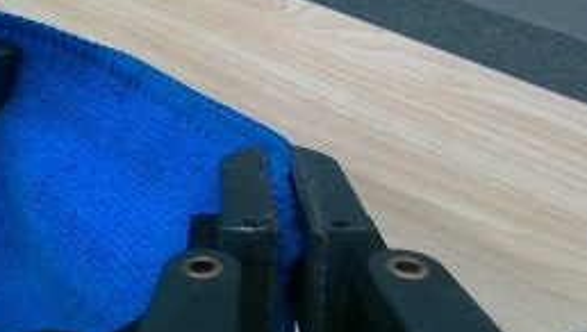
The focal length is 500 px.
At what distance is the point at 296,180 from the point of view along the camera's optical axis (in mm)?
93

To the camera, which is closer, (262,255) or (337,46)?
(262,255)

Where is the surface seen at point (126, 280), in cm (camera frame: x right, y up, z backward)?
(-3.4, -2.3, -9.8)

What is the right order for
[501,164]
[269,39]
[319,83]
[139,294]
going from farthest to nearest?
1. [269,39]
2. [319,83]
3. [501,164]
4. [139,294]

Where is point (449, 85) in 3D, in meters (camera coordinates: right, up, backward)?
(0.095, 0.050, -0.319)

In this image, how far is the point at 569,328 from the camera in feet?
0.751

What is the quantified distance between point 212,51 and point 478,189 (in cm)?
18.8

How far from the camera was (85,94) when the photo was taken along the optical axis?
5.02 inches

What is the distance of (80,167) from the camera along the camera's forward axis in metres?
0.125

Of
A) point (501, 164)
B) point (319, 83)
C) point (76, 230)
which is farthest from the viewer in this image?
point (319, 83)

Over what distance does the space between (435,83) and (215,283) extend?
28.2 cm

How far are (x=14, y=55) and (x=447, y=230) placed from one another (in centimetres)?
20.8

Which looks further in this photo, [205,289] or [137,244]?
[137,244]

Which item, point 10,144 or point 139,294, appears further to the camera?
point 10,144

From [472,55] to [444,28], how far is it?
11.3 cm

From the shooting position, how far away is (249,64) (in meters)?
0.327

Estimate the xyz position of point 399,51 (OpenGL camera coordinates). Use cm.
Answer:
(6.9, 7.6, -33.7)

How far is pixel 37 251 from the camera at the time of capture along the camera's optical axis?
126 mm

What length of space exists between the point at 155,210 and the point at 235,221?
3.5cm

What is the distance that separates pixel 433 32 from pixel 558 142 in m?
1.031

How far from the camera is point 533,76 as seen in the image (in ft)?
3.812

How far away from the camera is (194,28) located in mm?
350

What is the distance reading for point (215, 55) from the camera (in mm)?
333
